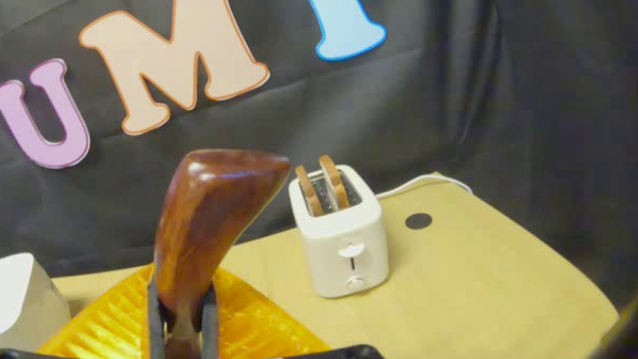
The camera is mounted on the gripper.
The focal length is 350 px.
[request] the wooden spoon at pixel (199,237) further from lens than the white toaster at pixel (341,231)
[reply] No
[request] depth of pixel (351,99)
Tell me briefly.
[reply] Somewhere near 0.771 metres.
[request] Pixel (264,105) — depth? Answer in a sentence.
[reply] That's 0.740 metres.
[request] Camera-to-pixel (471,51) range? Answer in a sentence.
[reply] The camera is 0.773 metres from pixel (471,51).
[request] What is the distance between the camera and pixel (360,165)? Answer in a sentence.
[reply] I'd estimate 0.832 metres.
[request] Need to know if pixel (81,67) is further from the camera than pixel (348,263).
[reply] Yes
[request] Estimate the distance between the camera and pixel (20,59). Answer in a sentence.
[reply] It's about 0.537 metres away.
